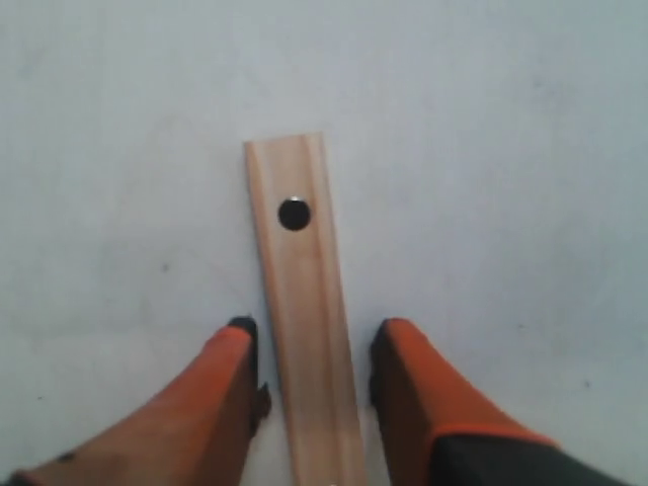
How far from the bench at <486, 152> is the surface at <421, 36>?
A: 0.112 m
B: 0.030 m
C: 0.058 m
D: 0.015 m
B
Measure the surface at <467, 86> to the surface at <315, 358>, straight line.
A: 0.043 m
B: 0.071 m
C: 0.026 m
B
What distance separates the surface at <227, 155> from the surface at <552, 185>?
A: 0.114 m
B: 0.076 m
B
What's the distance to the bench at <486, 152> from the camera position?
A: 0.116 m
B: 0.192 m
A
How far is the surface at <450, 303> away from the surface at <19, 317>?
A: 0.102 m
B: 0.189 m
C: 0.349 m
A
